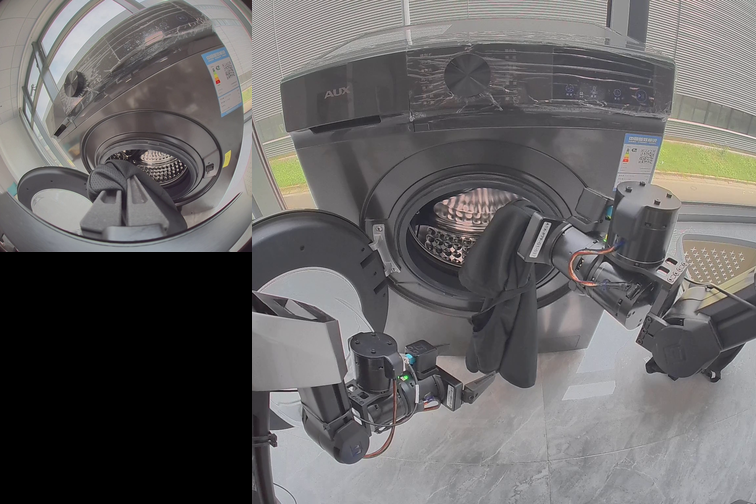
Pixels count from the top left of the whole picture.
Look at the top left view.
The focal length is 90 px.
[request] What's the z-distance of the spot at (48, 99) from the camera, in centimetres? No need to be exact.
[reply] 119
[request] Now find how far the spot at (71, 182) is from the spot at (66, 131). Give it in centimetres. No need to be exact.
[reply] 19
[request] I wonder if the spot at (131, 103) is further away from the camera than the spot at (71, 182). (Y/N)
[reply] N
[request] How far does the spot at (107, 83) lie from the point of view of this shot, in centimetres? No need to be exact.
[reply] 14
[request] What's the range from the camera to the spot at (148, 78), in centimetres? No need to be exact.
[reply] 12
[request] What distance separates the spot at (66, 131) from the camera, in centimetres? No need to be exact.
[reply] 24
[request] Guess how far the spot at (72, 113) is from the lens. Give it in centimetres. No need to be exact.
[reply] 19
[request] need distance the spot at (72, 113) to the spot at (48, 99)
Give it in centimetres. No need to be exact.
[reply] 170
